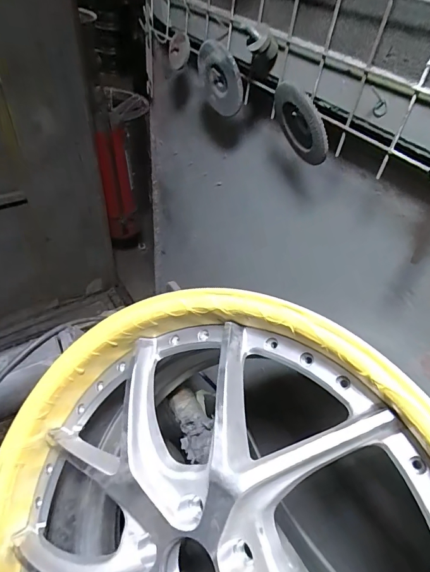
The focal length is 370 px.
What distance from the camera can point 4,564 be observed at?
0.411m

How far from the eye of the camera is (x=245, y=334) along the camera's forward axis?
38.9 centimetres

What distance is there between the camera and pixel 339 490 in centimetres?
80.5

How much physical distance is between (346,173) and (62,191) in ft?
3.794

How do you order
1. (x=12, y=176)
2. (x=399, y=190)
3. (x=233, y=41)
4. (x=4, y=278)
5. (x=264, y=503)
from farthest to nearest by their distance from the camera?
(x=4, y=278)
(x=12, y=176)
(x=233, y=41)
(x=399, y=190)
(x=264, y=503)

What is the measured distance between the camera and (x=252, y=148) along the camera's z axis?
60.1 centimetres

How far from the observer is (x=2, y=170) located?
1.123 meters

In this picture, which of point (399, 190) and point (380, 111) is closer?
point (380, 111)

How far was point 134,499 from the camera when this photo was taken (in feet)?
1.177

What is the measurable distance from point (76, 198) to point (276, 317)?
1245mm

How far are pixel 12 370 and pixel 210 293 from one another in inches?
14.23

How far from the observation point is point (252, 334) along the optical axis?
1.281 feet

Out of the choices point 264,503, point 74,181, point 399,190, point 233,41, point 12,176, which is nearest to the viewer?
point 264,503

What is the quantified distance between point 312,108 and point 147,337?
1.025 feet

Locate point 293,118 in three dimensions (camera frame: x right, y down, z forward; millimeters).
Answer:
(90, -192, 420)

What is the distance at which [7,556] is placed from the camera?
41.5 cm

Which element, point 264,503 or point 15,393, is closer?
point 264,503

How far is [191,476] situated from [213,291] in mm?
185

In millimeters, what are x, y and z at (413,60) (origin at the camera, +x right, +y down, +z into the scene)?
(179, -203, 331)

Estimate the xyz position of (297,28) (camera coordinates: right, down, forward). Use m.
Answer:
(0.091, -0.284, 0.403)

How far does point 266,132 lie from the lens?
548 millimetres

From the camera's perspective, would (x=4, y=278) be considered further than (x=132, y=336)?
Yes

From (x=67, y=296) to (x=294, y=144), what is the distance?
52.96 inches
